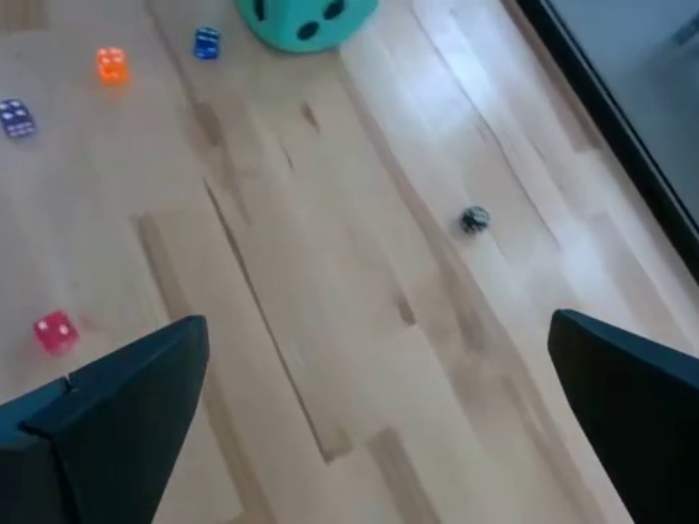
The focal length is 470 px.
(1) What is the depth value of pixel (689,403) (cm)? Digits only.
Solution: 7.0
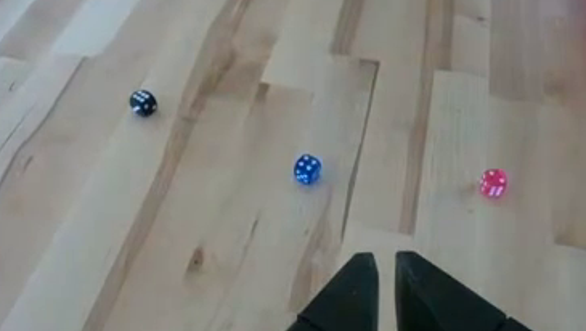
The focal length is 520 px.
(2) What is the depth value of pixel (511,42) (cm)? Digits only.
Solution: 42.7
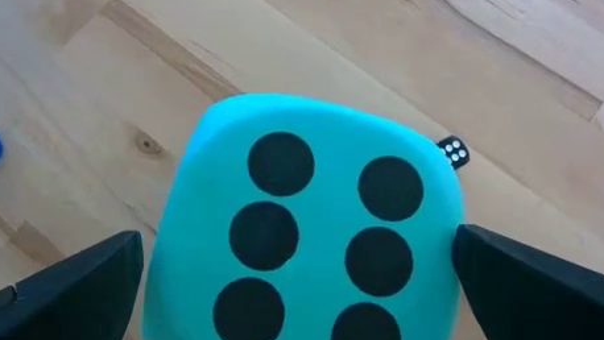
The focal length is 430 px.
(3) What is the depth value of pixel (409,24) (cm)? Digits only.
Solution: 21.5
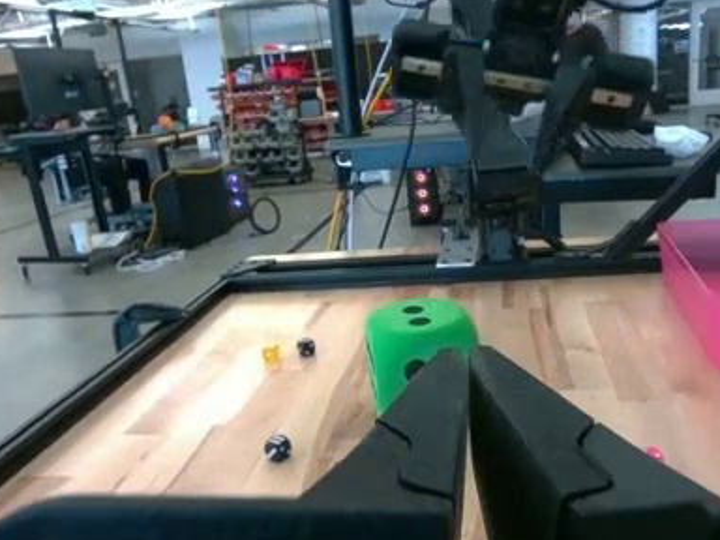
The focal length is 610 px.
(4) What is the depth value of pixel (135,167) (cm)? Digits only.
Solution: 470.8
